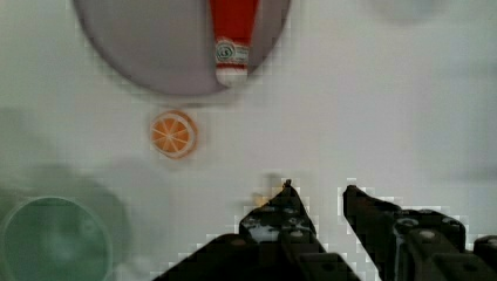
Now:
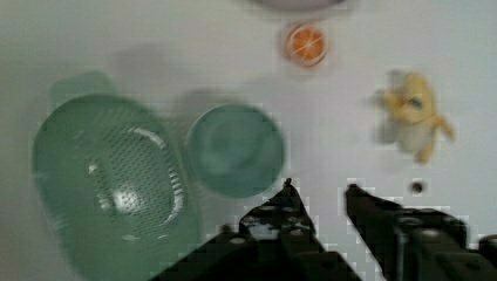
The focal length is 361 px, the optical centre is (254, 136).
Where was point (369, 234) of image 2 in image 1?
on the gripper
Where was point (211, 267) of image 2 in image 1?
on the gripper
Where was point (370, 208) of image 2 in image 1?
on the gripper
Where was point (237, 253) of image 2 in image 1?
on the gripper
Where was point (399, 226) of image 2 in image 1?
on the gripper
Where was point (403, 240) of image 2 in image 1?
on the gripper
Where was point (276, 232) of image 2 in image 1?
on the gripper
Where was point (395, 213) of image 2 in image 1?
on the gripper
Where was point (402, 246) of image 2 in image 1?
on the gripper
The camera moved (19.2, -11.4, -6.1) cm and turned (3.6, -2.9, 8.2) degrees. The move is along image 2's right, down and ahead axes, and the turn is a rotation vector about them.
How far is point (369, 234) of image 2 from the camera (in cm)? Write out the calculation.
Match in image 1: it moves with the camera, so can't triangulate
Depth: about 15.7 cm
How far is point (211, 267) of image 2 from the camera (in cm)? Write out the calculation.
Match in image 1: it moves with the camera, so can't triangulate
Depth: about 9.3 cm
